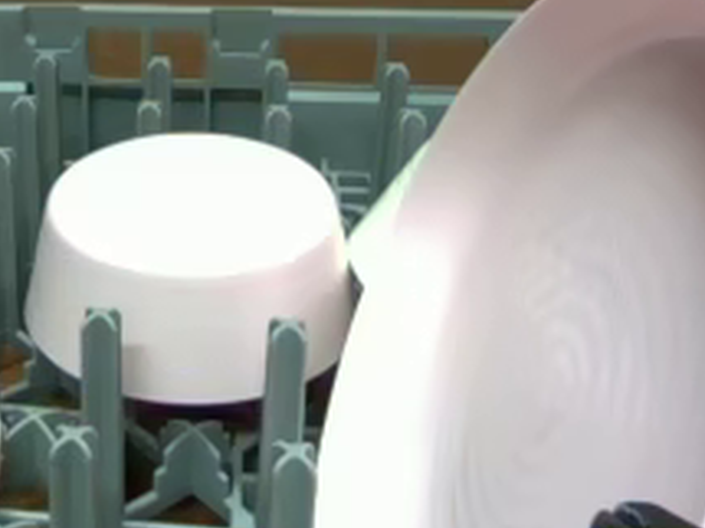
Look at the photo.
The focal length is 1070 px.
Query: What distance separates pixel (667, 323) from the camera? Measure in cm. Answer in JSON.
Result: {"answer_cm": 24}
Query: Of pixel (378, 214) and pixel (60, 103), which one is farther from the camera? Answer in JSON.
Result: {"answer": "pixel (60, 103)"}
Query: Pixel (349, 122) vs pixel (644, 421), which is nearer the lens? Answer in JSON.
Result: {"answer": "pixel (644, 421)"}
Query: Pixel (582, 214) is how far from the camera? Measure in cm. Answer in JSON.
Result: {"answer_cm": 28}
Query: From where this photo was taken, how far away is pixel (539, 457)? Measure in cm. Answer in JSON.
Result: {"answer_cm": 27}
